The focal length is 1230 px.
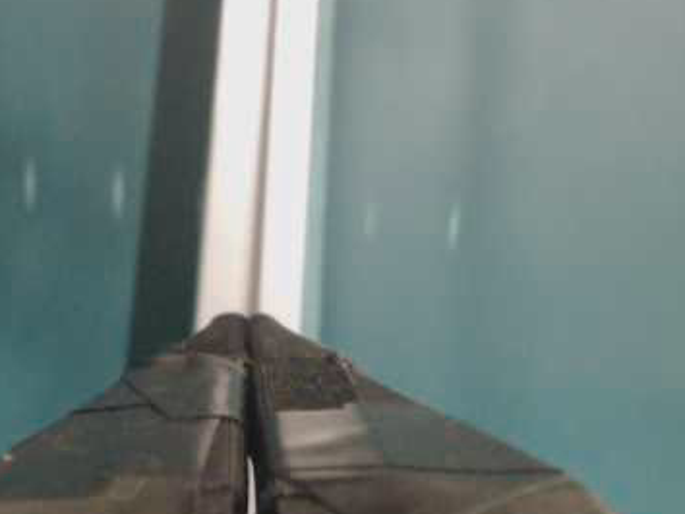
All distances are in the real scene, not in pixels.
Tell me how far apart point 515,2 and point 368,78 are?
7.1 centimetres

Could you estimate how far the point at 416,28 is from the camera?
1.573ft

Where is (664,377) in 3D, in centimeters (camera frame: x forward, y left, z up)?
(42.5, -10.8, -4.1)

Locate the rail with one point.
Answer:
(266,66)

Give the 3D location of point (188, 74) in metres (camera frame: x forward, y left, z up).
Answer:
(0.450, 0.056, 0.066)

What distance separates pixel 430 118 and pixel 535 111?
4.0 centimetres

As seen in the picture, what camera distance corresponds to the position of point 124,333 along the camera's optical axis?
0.401 m

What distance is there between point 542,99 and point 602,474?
147mm

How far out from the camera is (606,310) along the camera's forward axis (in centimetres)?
43.6

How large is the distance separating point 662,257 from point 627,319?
0.029 metres

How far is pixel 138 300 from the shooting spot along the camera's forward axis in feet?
1.340

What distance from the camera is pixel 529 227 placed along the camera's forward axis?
44.8 centimetres

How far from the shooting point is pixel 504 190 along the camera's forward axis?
1.487 ft

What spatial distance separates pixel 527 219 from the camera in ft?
1.473

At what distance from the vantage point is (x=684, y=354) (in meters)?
0.431
